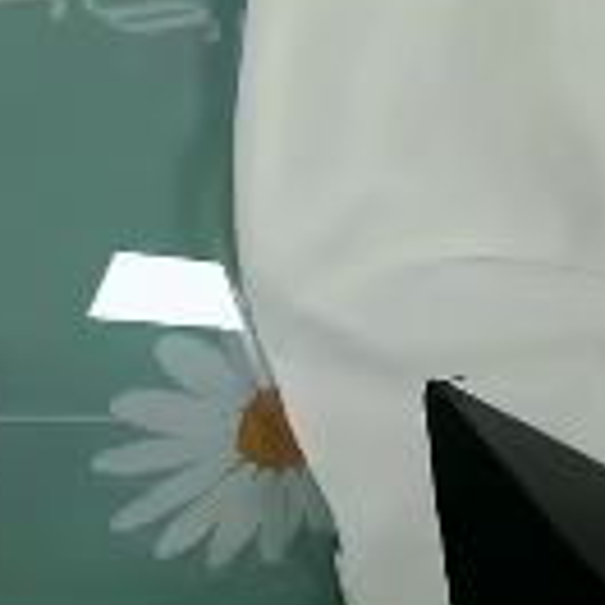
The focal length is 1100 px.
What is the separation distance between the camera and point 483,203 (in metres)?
0.306

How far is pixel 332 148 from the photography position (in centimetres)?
27.4

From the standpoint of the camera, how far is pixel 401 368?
334 mm

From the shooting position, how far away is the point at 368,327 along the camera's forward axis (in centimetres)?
31.7

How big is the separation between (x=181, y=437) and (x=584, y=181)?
13.5 cm

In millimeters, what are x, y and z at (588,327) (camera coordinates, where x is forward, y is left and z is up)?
(357, -90, -8)

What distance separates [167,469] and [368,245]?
0.287ft

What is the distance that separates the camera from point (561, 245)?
12.92 inches

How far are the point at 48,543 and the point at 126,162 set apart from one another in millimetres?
118

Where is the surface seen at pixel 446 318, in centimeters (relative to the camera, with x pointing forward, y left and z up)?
(32.8, -4.2, -0.5)

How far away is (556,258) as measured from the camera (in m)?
0.331

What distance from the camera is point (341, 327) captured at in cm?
31.3

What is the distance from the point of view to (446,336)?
333 millimetres

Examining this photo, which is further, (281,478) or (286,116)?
(281,478)

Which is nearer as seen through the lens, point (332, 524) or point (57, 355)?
point (57, 355)

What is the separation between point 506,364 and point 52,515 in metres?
0.146

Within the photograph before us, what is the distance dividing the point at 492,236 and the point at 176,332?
0.308ft

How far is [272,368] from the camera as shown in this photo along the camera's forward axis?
1.021ft

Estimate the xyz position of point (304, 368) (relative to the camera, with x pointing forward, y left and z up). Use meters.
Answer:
(0.316, -0.001, -0.019)

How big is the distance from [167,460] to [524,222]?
4.81 inches
